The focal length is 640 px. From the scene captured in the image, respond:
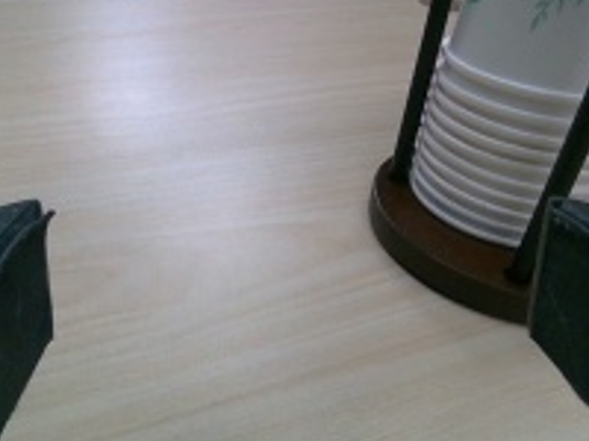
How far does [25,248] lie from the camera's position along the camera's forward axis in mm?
83

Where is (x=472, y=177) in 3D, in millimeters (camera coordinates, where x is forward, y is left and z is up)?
(213, -57, 14)

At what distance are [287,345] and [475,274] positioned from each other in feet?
0.21

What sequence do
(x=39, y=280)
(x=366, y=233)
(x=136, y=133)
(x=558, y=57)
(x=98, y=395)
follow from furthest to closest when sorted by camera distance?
1. (x=136, y=133)
2. (x=366, y=233)
3. (x=558, y=57)
4. (x=98, y=395)
5. (x=39, y=280)

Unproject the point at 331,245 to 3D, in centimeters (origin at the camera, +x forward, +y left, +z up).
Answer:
(23.1, -1.2, -0.9)

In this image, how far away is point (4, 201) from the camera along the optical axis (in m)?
0.23

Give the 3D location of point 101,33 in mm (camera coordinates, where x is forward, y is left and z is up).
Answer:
(400, 125, 121)

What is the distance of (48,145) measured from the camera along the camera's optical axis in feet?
0.89

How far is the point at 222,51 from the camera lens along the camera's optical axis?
39.2 cm

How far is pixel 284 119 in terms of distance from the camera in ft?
1.03

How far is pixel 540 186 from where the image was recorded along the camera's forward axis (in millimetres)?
204

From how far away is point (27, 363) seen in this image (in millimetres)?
87

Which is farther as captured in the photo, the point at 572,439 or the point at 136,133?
the point at 136,133

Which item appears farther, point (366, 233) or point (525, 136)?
point (366, 233)

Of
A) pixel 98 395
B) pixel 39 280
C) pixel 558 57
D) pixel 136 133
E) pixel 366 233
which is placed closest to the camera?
pixel 39 280

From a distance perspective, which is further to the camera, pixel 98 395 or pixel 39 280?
pixel 98 395

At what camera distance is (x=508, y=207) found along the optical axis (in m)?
0.21

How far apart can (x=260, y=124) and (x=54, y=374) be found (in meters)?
0.17

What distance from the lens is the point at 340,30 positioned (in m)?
0.45

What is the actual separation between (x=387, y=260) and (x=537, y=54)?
0.08 meters

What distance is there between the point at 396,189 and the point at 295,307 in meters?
0.07

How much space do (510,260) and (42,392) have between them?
5.76 inches
